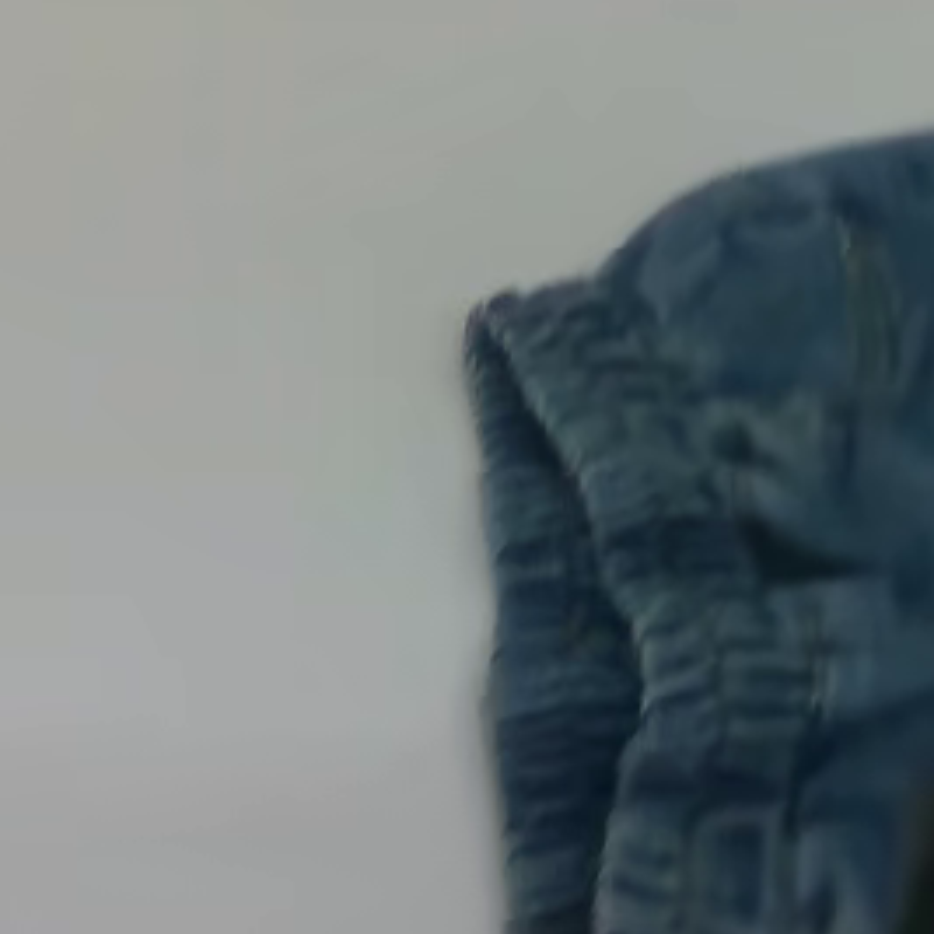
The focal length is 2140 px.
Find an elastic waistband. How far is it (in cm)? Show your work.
Location: (652, 676)
Edges: (495, 736), (810, 715)
Size in pixels = sqrt((810 - 495)**2 + (736 - 715)**2) = 316 px
True size ~ 7.2 cm
Depth = focal length * true size / size in pixels = 2140 * 7.2 / 316 = 48.8 cm
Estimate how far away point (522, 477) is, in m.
0.537
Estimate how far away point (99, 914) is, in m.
0.459
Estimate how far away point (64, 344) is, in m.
0.556
